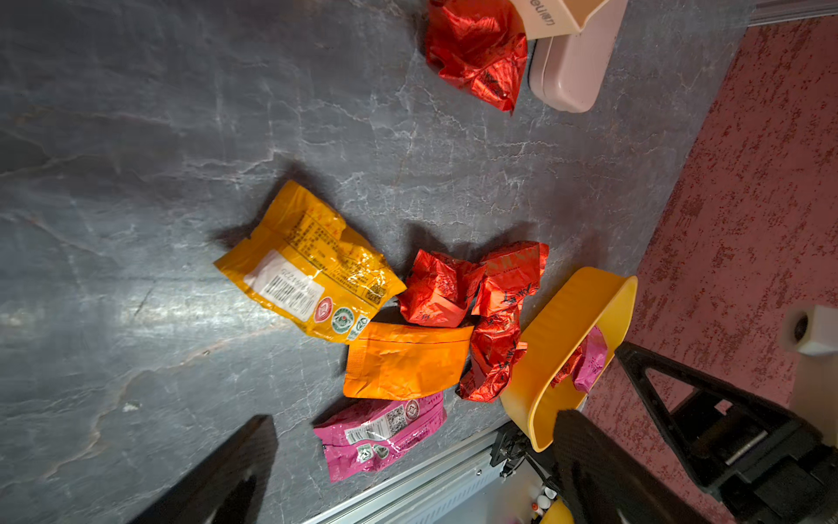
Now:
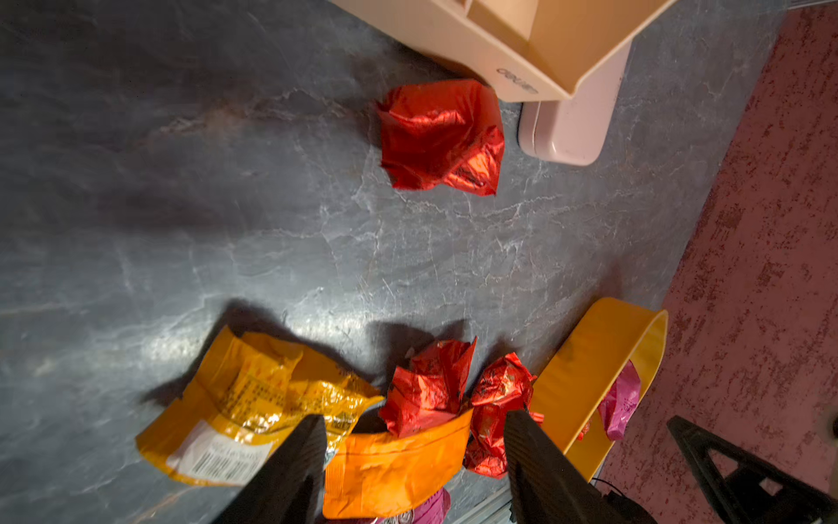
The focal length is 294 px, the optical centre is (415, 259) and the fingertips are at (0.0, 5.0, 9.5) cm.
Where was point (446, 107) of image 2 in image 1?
[486, 13]
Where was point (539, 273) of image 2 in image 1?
[534, 217]
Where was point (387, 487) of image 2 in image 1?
[401, 372]
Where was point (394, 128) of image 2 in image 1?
[440, 28]
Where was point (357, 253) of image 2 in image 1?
[394, 149]
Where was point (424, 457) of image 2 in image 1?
[433, 354]
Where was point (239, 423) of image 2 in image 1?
[304, 256]
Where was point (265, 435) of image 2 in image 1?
[322, 275]
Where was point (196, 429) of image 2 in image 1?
[268, 256]
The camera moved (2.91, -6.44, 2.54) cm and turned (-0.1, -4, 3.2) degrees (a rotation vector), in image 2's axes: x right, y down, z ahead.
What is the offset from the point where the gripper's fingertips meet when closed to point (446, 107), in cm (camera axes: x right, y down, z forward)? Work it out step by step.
In image 1: (486, 13)
Lens distortion: small, but non-square pixels can throw off triangulation
Estimated depth ≈ 13.1 cm
Right of the camera ≈ 1.4 cm
Down from the camera ≈ -6.3 cm
Offset = (right, down, depth) - fingertips = (1.4, -6.3, 13.1) - (0.0, 5.0, 9.5) = (1.4, -11.3, 3.6) cm
Would closing now pinch that exact spot? no
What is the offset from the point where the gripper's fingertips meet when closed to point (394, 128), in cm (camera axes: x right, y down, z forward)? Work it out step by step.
In image 1: (440, 28)
Lens distortion: small
Without the rotation = (440, 28) rotated by (0.1, 4, -3.2) degrees = (448, 24)
Disparity in y = 24 - 128 = -104 px
Pixels from centre = 24 - 259 = -235 px
Depth = (focal length * move down - pixels from centre * move ahead) / disparity = (294 * (-6.44) - (-235) * 2.54) / (-104) = (-1893.36 - (-596.9)) / (-104) = -1296.46 / (-104) = 12.5 cm
Right of the camera ≈ -0.9 cm
Down from the camera ≈ -5.2 cm
Offset = (right, down, depth) - fingertips = (-0.9, -5.2, 12.5) - (0.0, 5.0, 9.5) = (-0.9, -10.2, 3.0) cm
Would closing now pinch that exact spot? no
